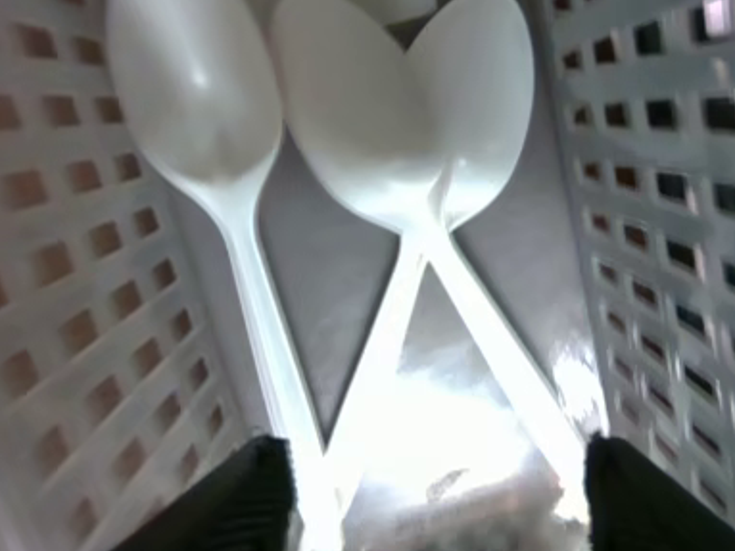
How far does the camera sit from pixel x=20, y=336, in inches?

4.0 inches

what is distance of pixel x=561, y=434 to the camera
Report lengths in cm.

18.6 centimeters

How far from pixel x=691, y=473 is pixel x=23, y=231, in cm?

14.1 centimeters

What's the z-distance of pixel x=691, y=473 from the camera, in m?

0.133 meters

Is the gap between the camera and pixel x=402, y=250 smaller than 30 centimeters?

yes

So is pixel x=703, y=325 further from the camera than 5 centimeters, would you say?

yes

